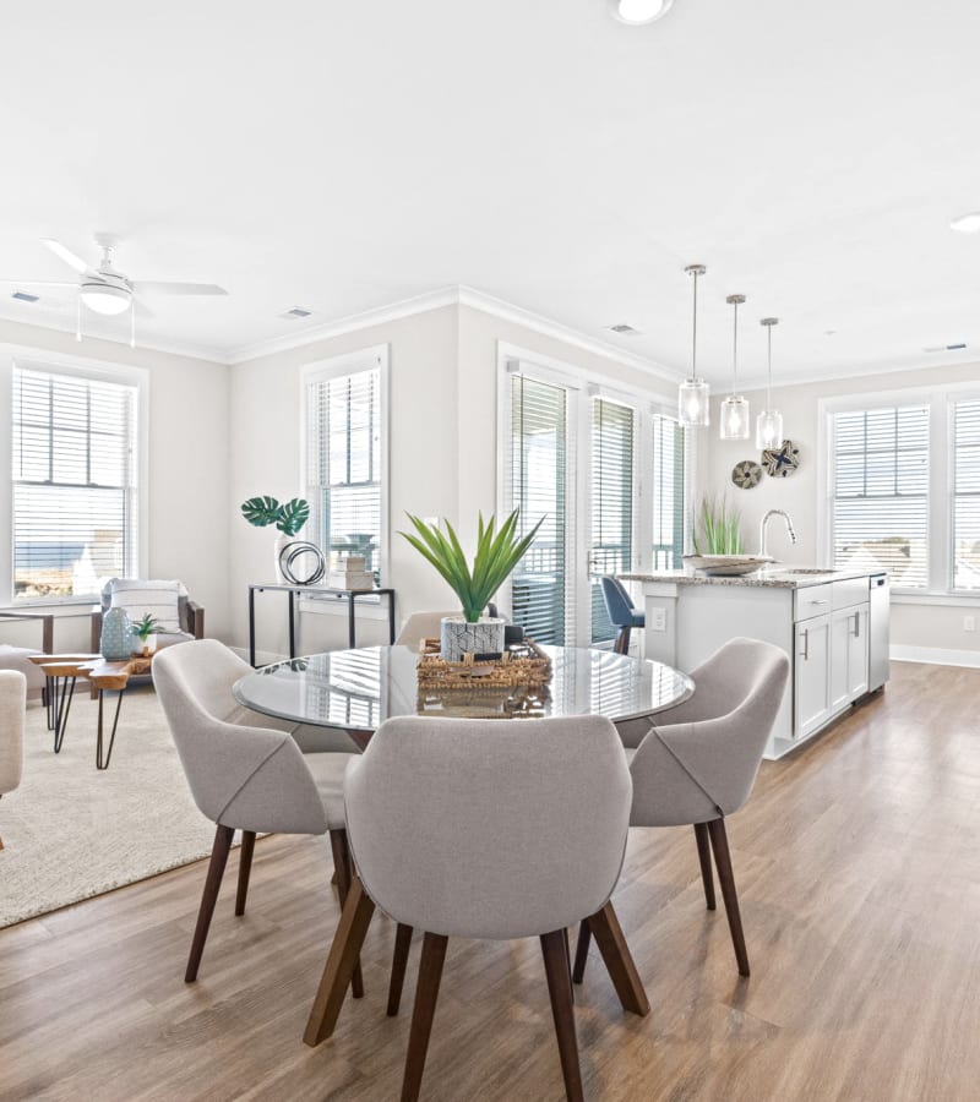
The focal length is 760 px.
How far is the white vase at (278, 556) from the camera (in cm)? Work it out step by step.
Edges: (286, 534), (277, 582)
Physical size ≈ 38.6 cm
Apparent size = √((286 − 277)² + (582 − 534)²) = 49 px
Distance = focal length × physical size / apparent size = 760 × 38.6 / 49 = 598.7 cm
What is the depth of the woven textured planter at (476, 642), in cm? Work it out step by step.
Edges: (440, 640), (504, 637)
Physical size ≈ 17.8 cm
Apparent size = √((504 − 440)² + (640 − 637)²) = 64 px
Distance = focal length × physical size / apparent size = 760 × 17.8 / 64 = 211.4 cm
